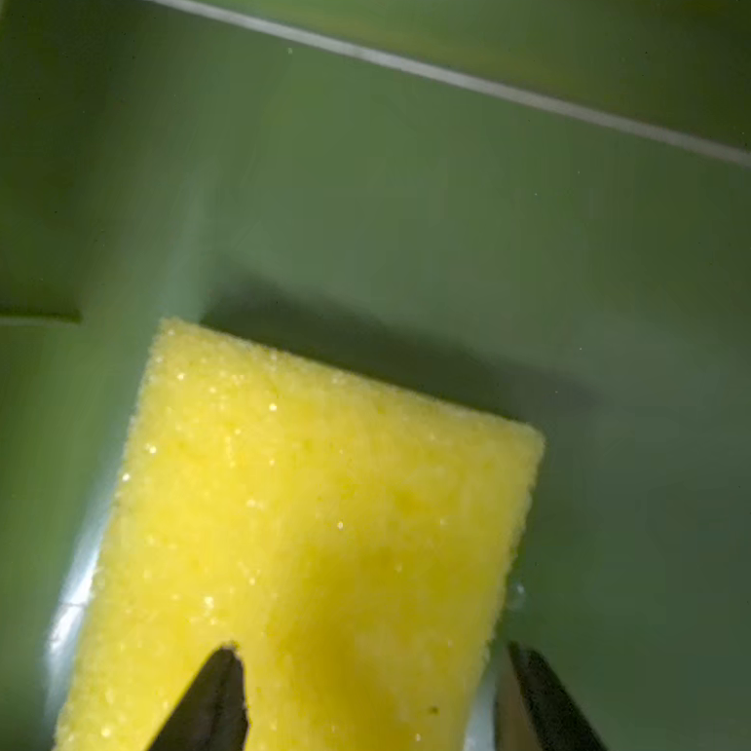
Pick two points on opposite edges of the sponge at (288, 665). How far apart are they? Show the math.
Physical size ≈ 7.1 cm
Edges: (88, 612), (469, 713)
Size in pixels = √((469 − 88)² + (713 − 612)²) = 394 px
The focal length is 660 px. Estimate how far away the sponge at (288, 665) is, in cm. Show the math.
Distance = focal length × physical size ÷ size in pixels = 660 × 7.1 ÷ 394 = 11.9 cm
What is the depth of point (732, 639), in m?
0.122
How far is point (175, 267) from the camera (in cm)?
13.9
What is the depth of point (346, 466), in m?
0.117
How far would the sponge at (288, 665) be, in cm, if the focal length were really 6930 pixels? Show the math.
Distance = focal length × physical size ÷ size in pixels = 6930 × 7.1 ÷ 394 = 124.9 cm
